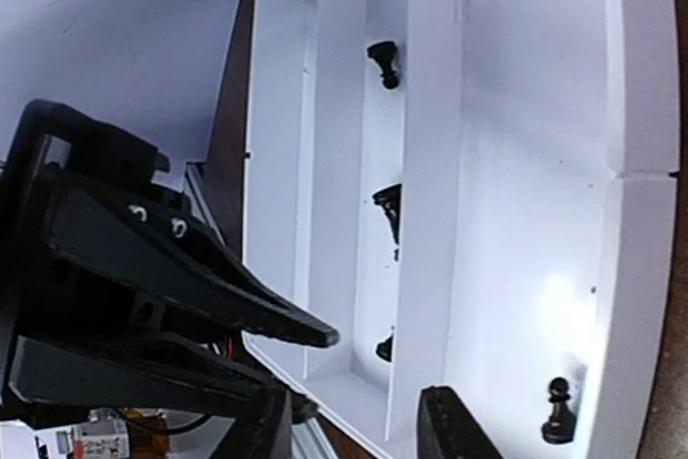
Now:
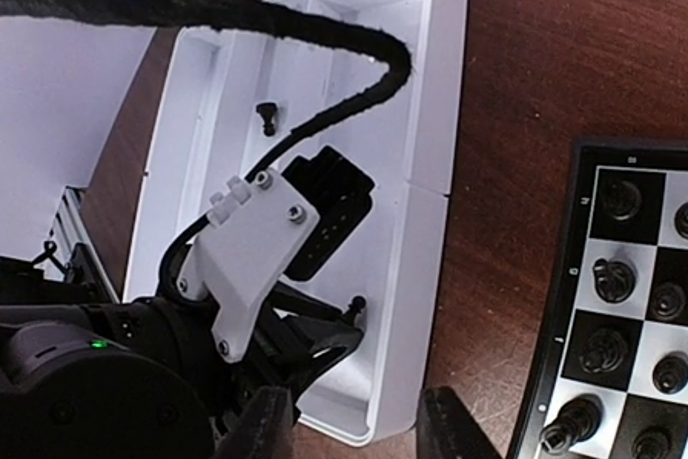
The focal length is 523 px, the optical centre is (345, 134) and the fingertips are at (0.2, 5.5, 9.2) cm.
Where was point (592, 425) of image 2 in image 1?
out of view
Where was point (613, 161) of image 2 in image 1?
out of view
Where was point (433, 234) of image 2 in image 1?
[657, 243]
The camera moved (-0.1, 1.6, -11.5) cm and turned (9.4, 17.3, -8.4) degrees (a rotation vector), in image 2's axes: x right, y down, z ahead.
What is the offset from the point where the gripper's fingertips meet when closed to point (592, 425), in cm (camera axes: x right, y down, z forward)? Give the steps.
Match in image 1: out of view, so can't triangulate
Depth by eye ~ 17.5 cm
Right of the camera ~ 10.1 cm
Down from the camera ~ 12.0 cm
From the fingertips = (right, down, depth) - fingertips = (10.1, 12.0, 17.5) - (0.2, 5.5, 9.2) = (9.9, 6.5, 8.3) cm
Between the fingers? no
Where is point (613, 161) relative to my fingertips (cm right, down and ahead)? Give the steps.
Match in image 1: out of view, so can't triangulate
Depth by eye ~ 21.1 cm
Right of the camera ~ 11.9 cm
Down from the camera ~ 1.2 cm
From the fingertips = (right, down, depth) - fingertips = (11.9, 1.2, 21.1) - (0.2, 5.5, 9.2) = (11.7, -4.3, 11.9) cm
Between the fingers? no
